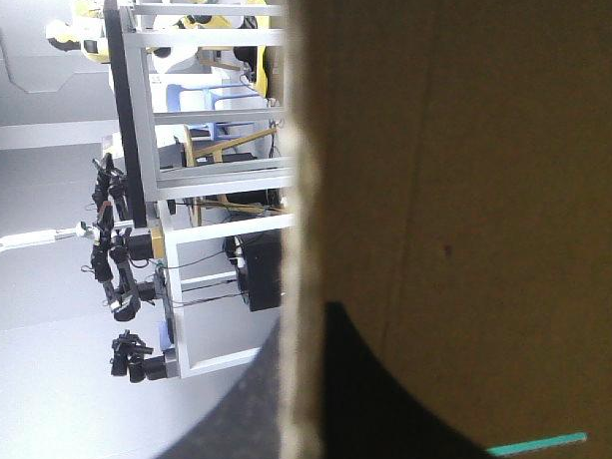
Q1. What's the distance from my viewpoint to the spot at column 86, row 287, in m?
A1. Roughly 3.33m

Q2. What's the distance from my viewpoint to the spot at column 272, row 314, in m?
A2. Roughly 3.03m

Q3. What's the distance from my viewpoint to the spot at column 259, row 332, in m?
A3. Roughly 2.97m

